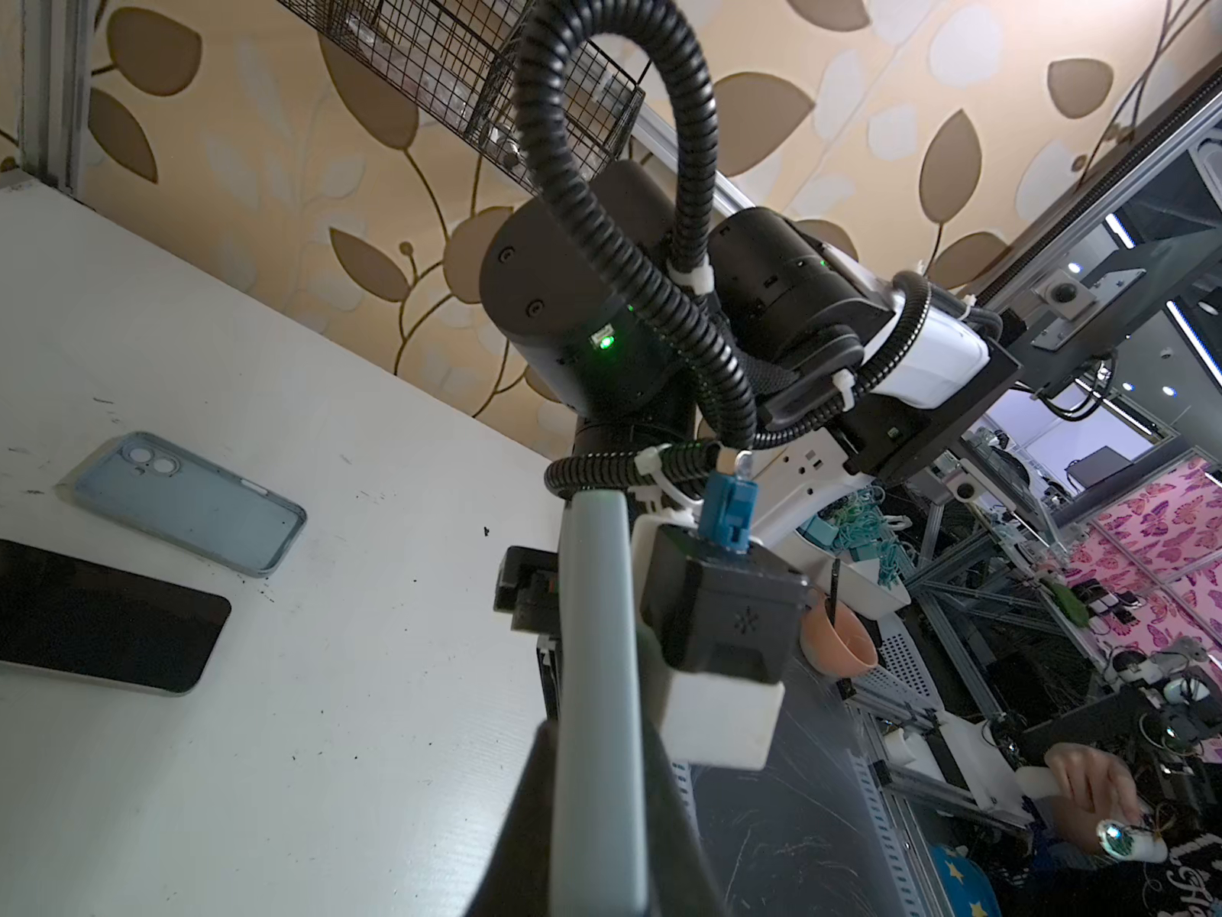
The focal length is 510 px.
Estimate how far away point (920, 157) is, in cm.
59.8
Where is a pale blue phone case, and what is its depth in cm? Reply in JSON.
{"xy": [188, 505], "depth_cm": 42.1}
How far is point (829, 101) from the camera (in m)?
0.564
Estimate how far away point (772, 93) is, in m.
0.559
